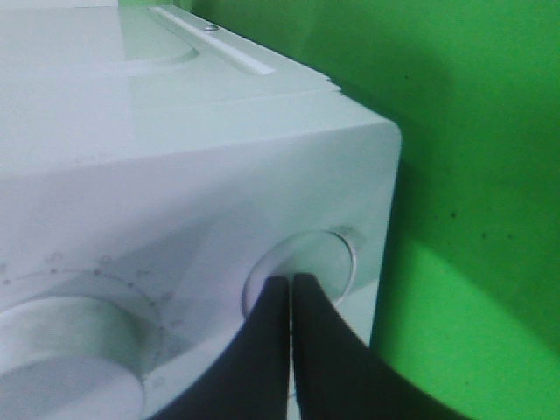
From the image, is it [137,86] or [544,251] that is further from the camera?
[137,86]

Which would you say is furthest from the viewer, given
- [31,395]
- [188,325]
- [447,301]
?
[447,301]

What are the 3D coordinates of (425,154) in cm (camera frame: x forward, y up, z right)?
(13.0, 1.1, 4.3)

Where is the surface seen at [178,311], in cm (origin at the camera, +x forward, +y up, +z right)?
(10.1, -2.7, -2.3)

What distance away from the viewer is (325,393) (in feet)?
0.217

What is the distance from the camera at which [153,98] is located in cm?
11.4

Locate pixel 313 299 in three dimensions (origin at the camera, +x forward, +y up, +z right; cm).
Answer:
(10.0, -2.4, 0.8)

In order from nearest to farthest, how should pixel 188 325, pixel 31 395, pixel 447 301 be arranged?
1. pixel 31 395
2. pixel 188 325
3. pixel 447 301

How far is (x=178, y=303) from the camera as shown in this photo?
100 mm

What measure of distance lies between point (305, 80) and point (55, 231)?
3.40 inches

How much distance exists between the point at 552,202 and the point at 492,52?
39 mm

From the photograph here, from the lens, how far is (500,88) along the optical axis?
107 millimetres

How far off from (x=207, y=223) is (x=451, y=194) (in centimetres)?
7.0

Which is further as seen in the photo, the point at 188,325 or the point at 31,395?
the point at 188,325

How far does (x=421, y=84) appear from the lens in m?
0.128

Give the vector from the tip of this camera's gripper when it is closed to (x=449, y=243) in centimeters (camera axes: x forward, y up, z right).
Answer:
(0.6, 1.7, 4.9)

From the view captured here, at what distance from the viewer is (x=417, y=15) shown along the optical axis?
4.92 inches

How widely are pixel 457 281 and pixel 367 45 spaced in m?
0.080

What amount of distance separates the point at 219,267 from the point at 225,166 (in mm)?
25

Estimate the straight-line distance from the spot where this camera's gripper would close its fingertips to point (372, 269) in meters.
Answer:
0.028

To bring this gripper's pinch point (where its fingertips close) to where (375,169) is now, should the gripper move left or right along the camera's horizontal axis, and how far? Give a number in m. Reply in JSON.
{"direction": "right", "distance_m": 0.024}

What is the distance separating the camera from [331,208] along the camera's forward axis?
0.108 metres

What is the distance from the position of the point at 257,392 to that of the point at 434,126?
0.091m

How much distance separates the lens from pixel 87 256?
0.285 ft

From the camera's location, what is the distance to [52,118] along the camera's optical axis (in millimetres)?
97

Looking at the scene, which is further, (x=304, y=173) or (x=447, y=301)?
(x=447, y=301)

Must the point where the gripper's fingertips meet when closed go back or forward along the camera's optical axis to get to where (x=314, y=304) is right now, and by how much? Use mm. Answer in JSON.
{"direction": "back", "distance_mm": 23}
